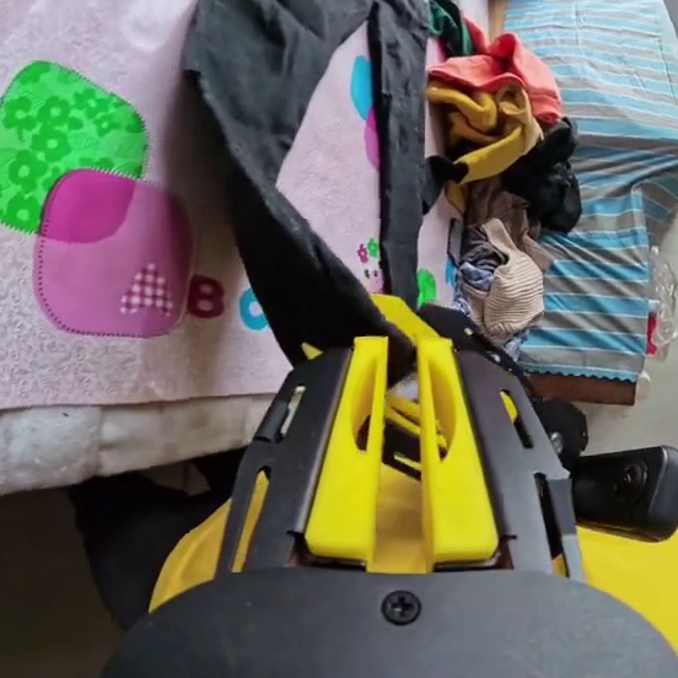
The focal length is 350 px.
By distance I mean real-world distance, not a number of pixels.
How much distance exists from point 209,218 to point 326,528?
31.1cm

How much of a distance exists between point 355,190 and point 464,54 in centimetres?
62.8

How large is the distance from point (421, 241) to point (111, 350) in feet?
1.939

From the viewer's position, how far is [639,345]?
2.878ft

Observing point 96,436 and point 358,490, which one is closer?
point 358,490

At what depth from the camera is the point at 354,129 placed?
47.1 cm

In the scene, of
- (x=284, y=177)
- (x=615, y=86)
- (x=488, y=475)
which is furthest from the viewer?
(x=615, y=86)

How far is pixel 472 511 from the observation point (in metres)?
0.064

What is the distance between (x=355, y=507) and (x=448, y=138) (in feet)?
2.852

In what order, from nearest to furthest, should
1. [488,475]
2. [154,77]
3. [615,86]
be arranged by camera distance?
[488,475] → [154,77] → [615,86]

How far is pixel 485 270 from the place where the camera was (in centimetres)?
82.8

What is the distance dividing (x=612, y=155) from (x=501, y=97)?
672 millimetres

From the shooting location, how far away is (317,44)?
1.250 feet

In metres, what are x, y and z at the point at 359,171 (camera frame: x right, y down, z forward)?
(0.025, -0.254, 0.490)

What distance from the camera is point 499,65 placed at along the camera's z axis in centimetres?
65.9

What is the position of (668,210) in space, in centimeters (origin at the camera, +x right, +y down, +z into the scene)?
(126.6, -52.9, 89.6)

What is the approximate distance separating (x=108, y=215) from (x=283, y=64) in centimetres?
28.6

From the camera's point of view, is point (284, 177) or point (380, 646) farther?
point (284, 177)

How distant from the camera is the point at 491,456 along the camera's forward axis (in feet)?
0.244

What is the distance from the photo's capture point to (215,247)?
317 mm

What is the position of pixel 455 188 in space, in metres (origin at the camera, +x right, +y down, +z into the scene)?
(0.281, -0.381, 0.787)

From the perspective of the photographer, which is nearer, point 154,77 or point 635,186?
point 154,77

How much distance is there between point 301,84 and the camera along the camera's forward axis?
1.236 ft
